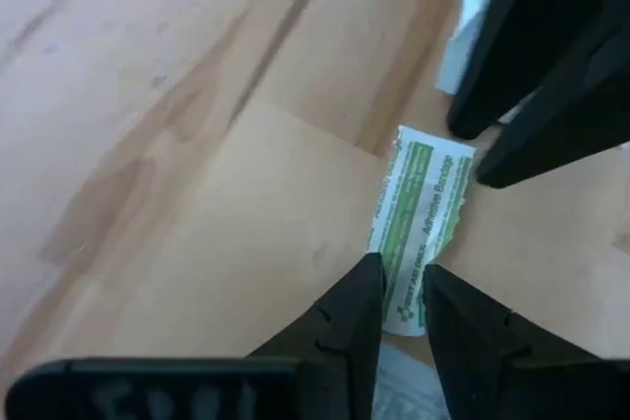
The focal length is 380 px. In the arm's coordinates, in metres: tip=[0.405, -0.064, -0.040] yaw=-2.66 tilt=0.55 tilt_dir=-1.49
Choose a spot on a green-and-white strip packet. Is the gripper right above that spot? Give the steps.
Green-and-white strip packet: pixel (420, 222)
Spot straight below the gripper: (397, 279)
Gap right in the picture ≈ 0.005 m
Gap up in the picture ≈ 0.016 m
Picture right, in the arm's axes = (cos(yaw), sin(yaw)) = (cos(-2.66), sin(-2.66)) = (-0.886, -0.463)
Picture up, in the arm's axes = (-sin(yaw), cos(yaw)) = (0.463, -0.886)
Move = gap right × picture right + gap up × picture up = 0.005 × (-0.886, -0.463) + 0.016 × (0.463, -0.886) = (0.003, -0.016) m
Target = tip + move = (0.405, -0.064) + (0.003, -0.016) = (0.408, -0.080) m
Length of the move = √(0.003² + (-0.016)²) = 0.016 m
Lined up (within 0.02 m)? 0.016 < 0.02, so yes
